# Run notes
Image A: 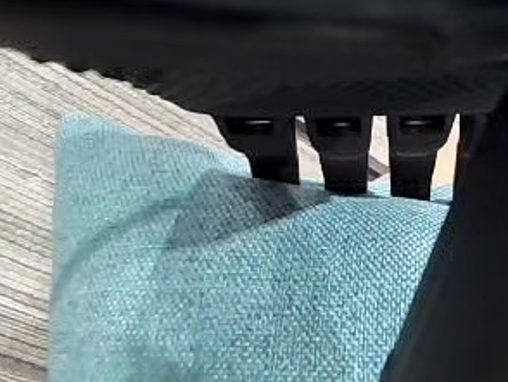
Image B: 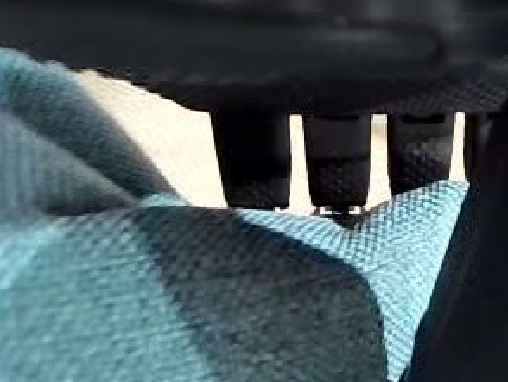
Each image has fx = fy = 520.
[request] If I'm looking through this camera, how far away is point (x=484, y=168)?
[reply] around 6.9 centimeters
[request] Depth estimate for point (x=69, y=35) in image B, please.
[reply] around 7.2 centimeters
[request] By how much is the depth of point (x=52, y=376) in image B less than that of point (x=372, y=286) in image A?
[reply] 2.3 centimeters
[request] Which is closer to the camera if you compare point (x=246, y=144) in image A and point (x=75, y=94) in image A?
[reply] point (x=246, y=144) in image A
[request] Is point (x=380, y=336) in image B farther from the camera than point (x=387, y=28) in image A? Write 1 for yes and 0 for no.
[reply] 1
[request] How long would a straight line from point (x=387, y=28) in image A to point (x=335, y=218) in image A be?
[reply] around 7.5 centimeters
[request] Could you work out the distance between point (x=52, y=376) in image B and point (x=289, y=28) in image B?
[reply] around 6.4 centimeters
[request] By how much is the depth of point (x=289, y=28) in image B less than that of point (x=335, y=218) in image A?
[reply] 6.3 centimeters
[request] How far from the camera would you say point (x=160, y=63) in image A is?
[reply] around 7.1 centimeters
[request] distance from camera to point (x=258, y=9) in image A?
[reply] around 5.7 centimeters
